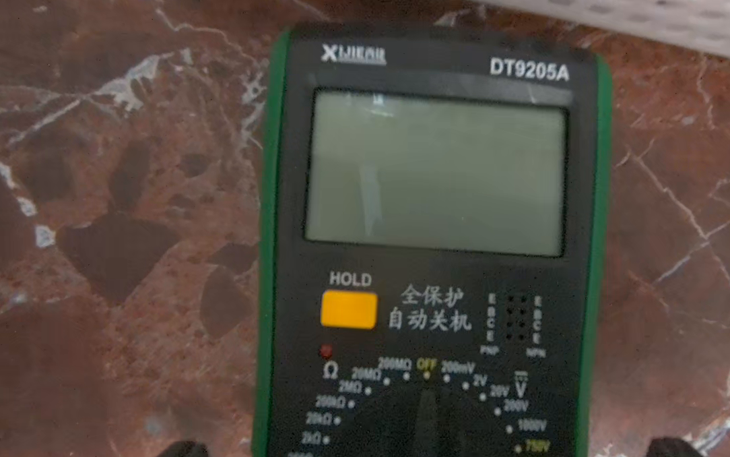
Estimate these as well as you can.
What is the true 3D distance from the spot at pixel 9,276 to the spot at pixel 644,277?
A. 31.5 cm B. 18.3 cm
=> B
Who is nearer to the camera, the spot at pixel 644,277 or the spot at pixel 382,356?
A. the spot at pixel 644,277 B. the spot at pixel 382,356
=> B
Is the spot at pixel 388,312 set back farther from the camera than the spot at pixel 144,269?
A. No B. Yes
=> A
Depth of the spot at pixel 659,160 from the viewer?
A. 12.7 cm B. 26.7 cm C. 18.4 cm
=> A
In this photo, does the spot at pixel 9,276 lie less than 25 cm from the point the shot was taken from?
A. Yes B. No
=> A
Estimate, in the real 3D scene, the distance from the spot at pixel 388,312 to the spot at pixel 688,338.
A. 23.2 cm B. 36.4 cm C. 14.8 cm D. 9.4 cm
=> D
